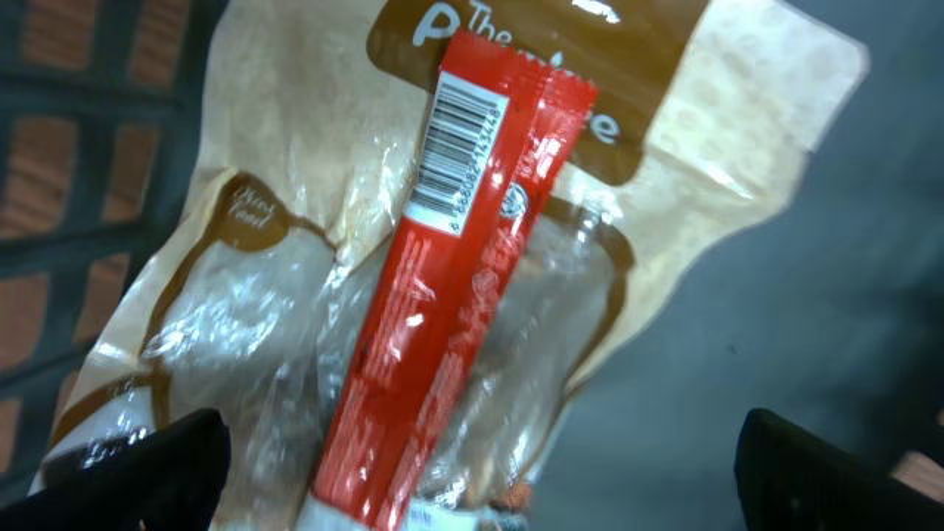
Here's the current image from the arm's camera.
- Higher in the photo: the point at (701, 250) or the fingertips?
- the point at (701, 250)
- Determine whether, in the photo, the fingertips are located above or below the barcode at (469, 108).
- below
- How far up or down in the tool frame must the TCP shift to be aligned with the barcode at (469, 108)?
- up 2.2 inches
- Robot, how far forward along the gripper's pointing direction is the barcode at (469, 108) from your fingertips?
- approximately 2.0 inches
